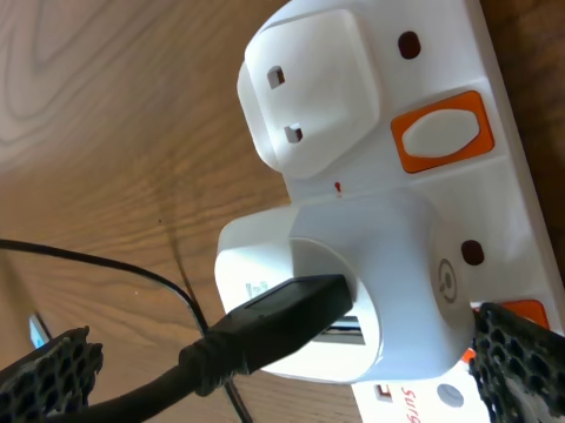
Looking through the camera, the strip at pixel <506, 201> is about 9 cm away.
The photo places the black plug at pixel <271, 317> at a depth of 7 cm.
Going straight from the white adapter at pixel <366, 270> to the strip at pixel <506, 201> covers 4 cm.
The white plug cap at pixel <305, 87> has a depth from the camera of 11 cm.
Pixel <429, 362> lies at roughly 8 cm from the camera.
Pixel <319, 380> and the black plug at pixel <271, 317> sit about 4 cm from each other.
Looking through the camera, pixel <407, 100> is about 10 cm away.
